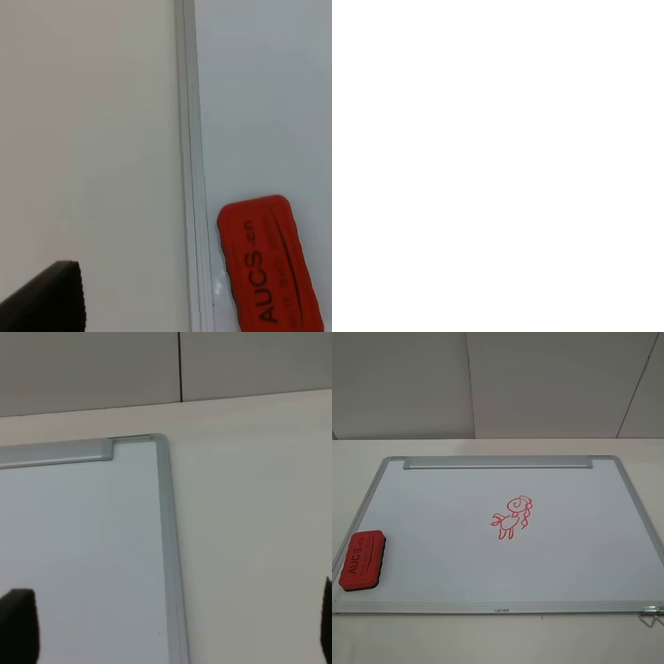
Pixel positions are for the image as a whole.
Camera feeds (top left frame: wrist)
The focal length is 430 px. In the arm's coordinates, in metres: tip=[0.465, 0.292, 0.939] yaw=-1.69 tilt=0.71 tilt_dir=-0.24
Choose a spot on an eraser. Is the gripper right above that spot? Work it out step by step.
Eraser: at (266, 267)
Going straight down, the gripper lands at: (185, 291)
Gap right in the picture: about 0.055 m
Gap up in the picture: about 0.016 m
Picture right, in the arm's axes = (cos(yaw), sin(yaw)) = (cos(-1.69), sin(-1.69)) = (-0.119, -0.993)
Picture up, in the arm's axes = (-sin(yaw), cos(yaw)) = (0.993, -0.119)
Move = gap right * picture right + gap up * picture up = 0.055 * (-0.119, -0.993) + 0.016 * (0.993, -0.119) = (0.009, -0.057) m
Target = tip + move = (0.465, 0.292) + (0.009, -0.057) = (0.474, 0.235) m
Length of the move = sqrt(0.009^2 + (-0.057)^2) = 0.058 m
Lined up (within 0.02 m)? 0.058 >= 0.02, so no
